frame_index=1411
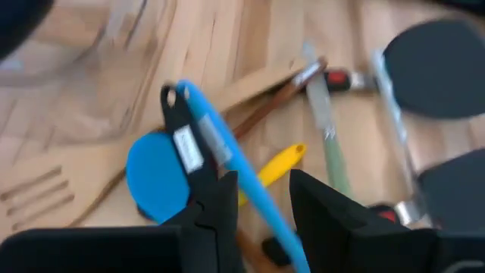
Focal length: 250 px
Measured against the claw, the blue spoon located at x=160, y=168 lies left.
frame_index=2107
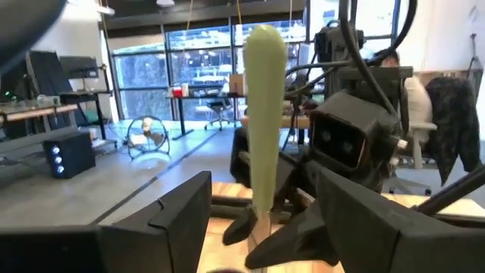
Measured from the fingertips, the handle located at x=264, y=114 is 3.1 cm away.
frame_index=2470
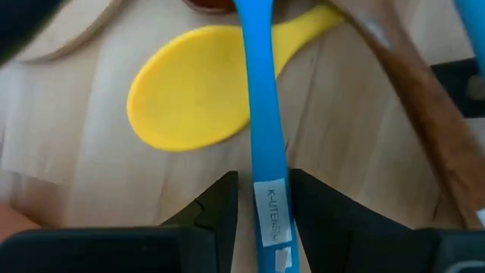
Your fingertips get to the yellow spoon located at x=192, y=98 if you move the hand 3.1 cm to the left, 3.7 cm up and 0.2 cm forward.
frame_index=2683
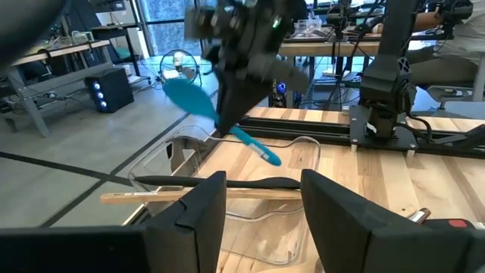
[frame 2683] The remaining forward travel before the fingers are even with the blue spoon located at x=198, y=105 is 19.4 cm.
